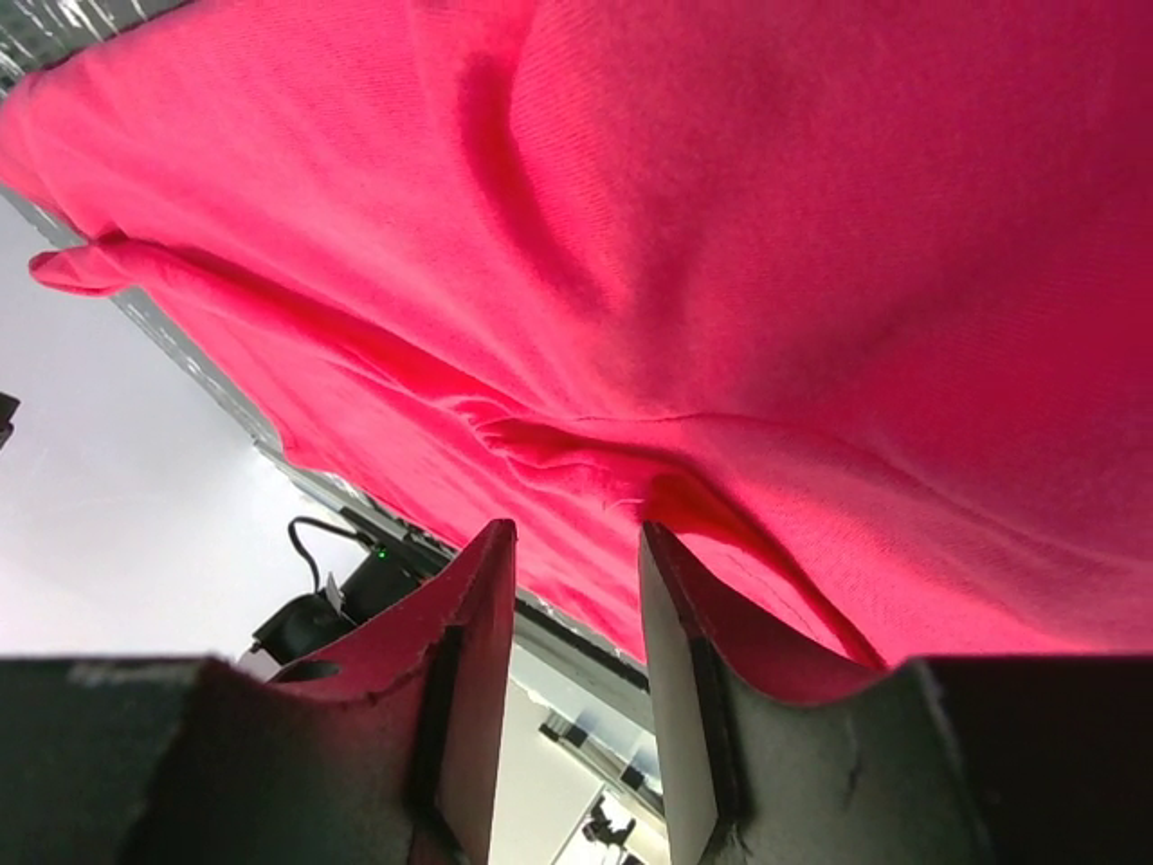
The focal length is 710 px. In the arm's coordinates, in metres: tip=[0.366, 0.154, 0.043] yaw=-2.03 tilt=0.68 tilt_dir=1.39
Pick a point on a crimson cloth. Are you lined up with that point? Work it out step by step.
Crimson cloth: at (779, 278)
Where the gripper would land, going straight down: (642, 450)
Error right in the picture ~ 0.018 m
Error up in the picture ~ 0.069 m
Picture right, in the arm's axes = (cos(yaw), sin(yaw)) = (cos(-2.03), sin(-2.03)) = (-0.443, -0.896)
Picture up, in the arm's axes = (-sin(yaw), cos(yaw)) = (0.896, -0.443)
Move = error right * picture right + error up * picture up = 0.018 * (-0.443, -0.896) + 0.069 * (0.896, -0.443) = (0.054, -0.047) m
New position = tip + move = (0.366, 0.154) + (0.054, -0.047) = (0.420, 0.107) m
Distance to move = sqrt(0.054**2 + (-0.047)**2) = 0.072 m
Lined up (within 0.02 m)? 0.072 >= 0.02, so no
